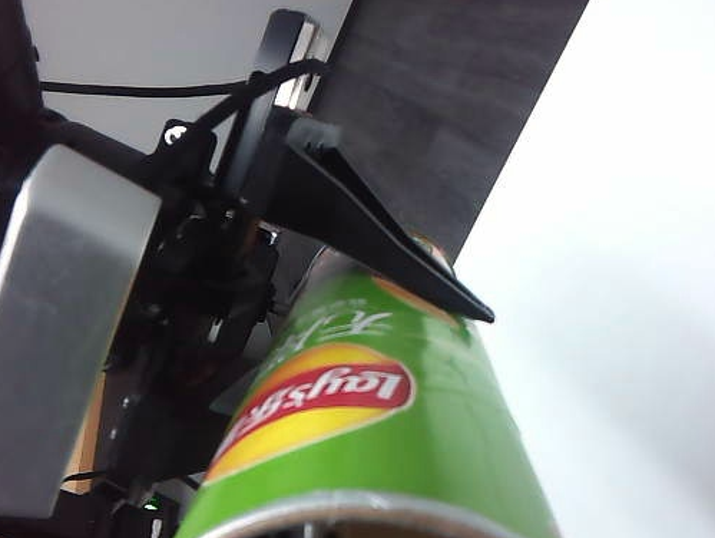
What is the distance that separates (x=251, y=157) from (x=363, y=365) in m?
0.078

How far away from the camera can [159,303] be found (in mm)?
200

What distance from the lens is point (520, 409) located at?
0.449 meters

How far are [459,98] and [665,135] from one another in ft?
5.604

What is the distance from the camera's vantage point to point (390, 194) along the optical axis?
2.260 meters

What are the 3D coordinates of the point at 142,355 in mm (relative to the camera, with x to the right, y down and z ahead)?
(-67, 27, 205)

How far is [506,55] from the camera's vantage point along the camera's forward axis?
1.893 meters

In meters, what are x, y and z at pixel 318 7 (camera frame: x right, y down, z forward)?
(-0.165, -1.115, 2.839)

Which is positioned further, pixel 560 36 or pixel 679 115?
pixel 560 36

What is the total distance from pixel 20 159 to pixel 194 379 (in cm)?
8.6

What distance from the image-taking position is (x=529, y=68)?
177.6 cm

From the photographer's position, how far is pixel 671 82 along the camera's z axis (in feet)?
1.400

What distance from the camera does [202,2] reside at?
2695mm

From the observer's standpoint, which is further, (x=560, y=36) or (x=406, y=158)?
(x=406, y=158)

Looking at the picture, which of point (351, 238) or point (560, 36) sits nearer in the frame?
point (351, 238)

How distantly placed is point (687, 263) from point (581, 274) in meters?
0.079

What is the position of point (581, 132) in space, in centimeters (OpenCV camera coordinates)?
(16.7, -10.2, 49.0)

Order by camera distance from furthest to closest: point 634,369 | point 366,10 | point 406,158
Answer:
1. point 366,10
2. point 406,158
3. point 634,369

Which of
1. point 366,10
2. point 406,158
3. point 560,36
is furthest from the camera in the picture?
point 366,10

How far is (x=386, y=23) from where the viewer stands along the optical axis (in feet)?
9.329

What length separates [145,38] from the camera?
2693 millimetres

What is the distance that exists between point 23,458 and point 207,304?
92 mm

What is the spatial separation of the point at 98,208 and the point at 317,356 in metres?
0.052
